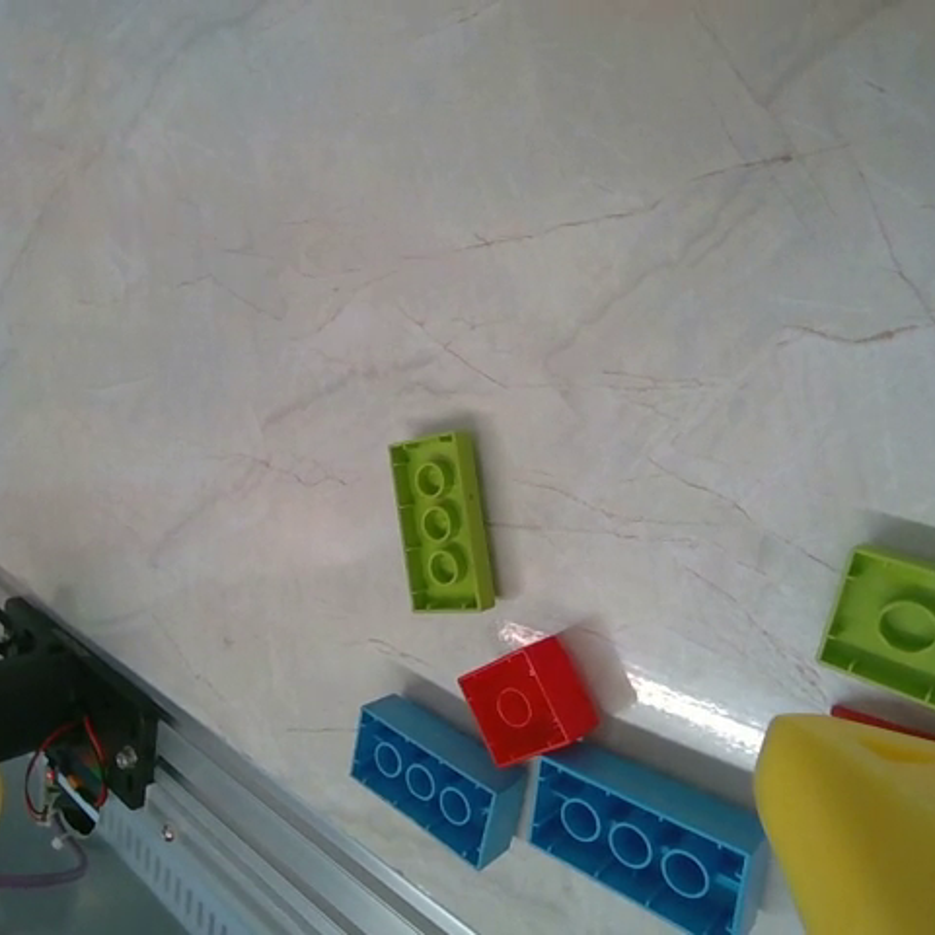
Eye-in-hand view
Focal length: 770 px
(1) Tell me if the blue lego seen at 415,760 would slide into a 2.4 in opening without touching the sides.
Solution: Yes
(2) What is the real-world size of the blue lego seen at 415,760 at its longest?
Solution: 2.6 in
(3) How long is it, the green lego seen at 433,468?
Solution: 2.5 in
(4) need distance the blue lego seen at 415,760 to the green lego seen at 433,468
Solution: 4.3 in
